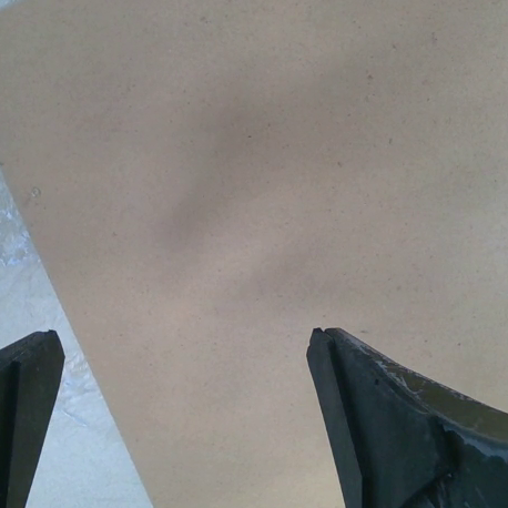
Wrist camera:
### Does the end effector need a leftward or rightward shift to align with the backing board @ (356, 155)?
Right.

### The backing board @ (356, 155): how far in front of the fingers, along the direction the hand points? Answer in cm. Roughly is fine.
About 10 cm.

